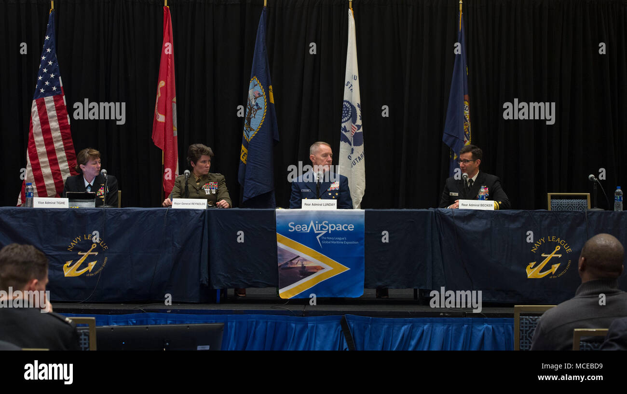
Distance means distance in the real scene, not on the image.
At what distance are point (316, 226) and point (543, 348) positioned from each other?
8.17 ft

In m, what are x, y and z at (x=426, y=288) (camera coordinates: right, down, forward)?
(0.91, 0.74, 4.37)

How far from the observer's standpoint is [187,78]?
692 cm

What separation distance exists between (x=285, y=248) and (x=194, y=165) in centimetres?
155

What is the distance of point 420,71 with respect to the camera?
274 inches

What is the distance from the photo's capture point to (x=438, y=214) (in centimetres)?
442

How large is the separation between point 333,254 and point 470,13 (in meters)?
4.23

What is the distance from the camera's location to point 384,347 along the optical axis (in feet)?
13.2

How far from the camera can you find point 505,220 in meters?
4.38

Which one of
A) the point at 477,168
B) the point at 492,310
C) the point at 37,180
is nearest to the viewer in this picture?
the point at 492,310

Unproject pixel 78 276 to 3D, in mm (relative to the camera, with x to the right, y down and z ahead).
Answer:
(-1916, 648, 4418)

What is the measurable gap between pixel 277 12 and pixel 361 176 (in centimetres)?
237

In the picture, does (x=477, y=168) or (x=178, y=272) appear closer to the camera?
(x=178, y=272)

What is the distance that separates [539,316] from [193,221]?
2812 millimetres

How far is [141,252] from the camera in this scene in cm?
446

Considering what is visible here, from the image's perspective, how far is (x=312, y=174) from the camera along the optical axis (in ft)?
17.8

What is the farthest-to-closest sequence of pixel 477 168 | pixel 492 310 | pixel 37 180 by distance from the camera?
pixel 37 180, pixel 477 168, pixel 492 310

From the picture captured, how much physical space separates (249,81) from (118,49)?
5.65ft

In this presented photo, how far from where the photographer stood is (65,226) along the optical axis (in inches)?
175

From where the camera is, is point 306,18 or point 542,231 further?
point 306,18

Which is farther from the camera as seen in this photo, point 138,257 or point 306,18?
point 306,18

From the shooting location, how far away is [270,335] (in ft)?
13.3

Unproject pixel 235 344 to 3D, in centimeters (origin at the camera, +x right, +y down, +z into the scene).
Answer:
(-59, 110, 405)
